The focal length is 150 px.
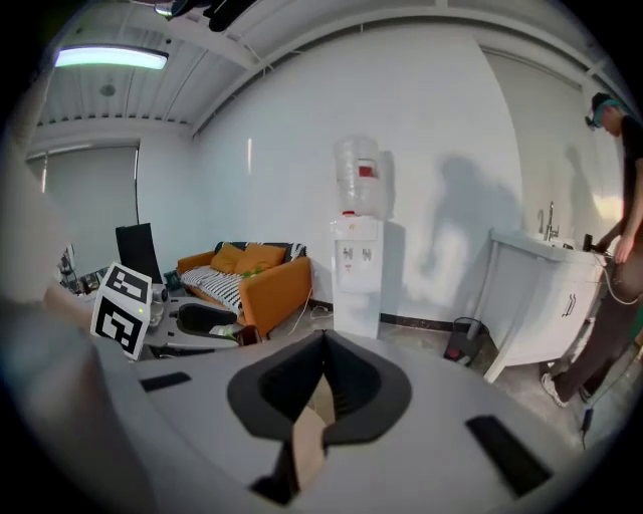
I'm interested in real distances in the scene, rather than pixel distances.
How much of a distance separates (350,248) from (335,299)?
37.0cm

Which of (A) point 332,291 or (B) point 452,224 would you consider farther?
(A) point 332,291

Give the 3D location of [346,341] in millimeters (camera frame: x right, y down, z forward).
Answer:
(15, 56, 91)

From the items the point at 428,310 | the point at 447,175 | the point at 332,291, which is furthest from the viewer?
the point at 332,291

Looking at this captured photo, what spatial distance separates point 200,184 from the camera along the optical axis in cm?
216.9

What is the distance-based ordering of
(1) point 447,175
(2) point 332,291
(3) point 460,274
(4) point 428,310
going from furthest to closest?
(2) point 332,291 > (4) point 428,310 > (3) point 460,274 > (1) point 447,175

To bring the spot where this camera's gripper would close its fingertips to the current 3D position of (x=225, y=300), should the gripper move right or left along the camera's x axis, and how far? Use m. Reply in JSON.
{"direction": "left", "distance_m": 0.724}

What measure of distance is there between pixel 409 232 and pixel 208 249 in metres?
3.099

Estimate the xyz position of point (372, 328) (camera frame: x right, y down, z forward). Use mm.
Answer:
(323, 481, 921)

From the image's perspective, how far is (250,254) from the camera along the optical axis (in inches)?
59.17

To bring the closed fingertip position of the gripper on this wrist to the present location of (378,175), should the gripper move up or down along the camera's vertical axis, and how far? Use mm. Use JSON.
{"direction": "up", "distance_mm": 523}

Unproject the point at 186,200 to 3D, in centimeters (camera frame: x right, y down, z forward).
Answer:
(-252.3, -103.2, 214.1)

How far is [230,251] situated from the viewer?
1714 millimetres

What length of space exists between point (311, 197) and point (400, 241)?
79.8 centimetres

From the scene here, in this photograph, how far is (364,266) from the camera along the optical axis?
858 mm

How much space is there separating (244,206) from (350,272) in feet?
5.035

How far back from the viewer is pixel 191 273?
61.63 inches

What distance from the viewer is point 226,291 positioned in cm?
110.6

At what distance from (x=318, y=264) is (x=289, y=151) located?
1.108 m

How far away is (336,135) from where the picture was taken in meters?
1.020

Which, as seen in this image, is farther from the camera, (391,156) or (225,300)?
(225,300)

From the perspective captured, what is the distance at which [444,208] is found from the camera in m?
0.814

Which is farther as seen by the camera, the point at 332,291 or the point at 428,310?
the point at 332,291

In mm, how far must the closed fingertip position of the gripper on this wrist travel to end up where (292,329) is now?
1306

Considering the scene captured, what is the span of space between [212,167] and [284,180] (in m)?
1.644

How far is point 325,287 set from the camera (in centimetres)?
142.1

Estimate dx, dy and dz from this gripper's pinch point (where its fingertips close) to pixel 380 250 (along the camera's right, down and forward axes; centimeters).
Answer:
(31.5, -8.4, 68.3)
